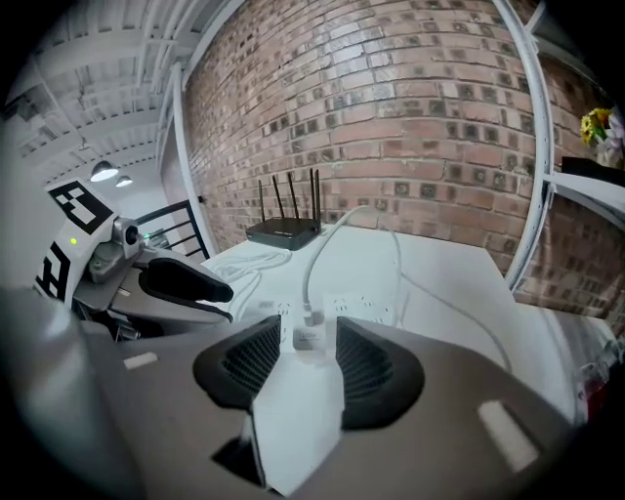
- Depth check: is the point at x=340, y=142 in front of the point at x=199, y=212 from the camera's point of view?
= Yep
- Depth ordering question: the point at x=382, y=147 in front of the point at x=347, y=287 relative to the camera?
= Nope
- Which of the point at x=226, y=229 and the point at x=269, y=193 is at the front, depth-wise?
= point at x=269, y=193
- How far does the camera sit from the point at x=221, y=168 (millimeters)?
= 933
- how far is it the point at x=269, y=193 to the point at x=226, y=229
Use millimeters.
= 835
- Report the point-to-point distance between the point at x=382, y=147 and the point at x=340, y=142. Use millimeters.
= 143
